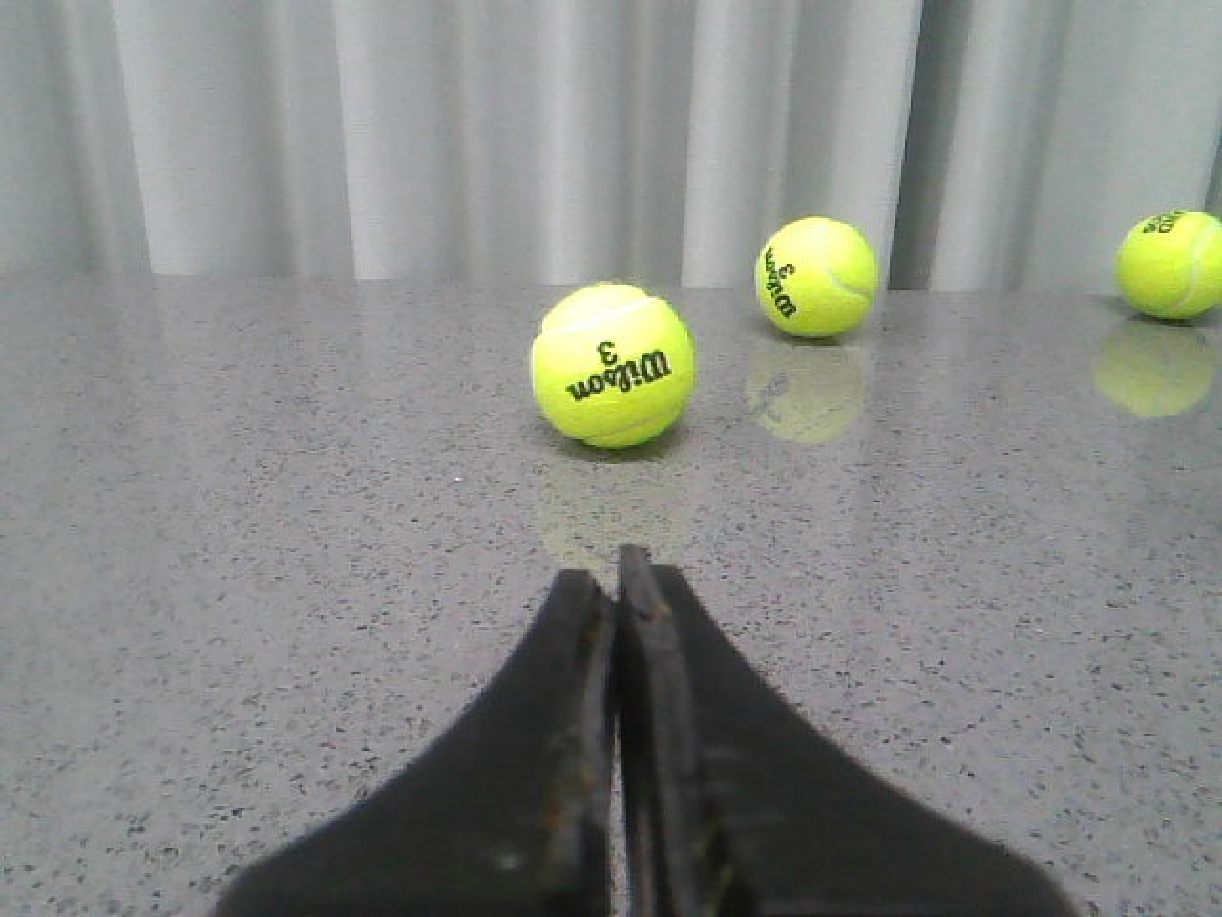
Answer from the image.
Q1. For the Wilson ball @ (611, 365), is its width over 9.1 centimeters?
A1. No.

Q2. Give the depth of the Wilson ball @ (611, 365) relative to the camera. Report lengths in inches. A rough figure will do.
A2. 15 inches.

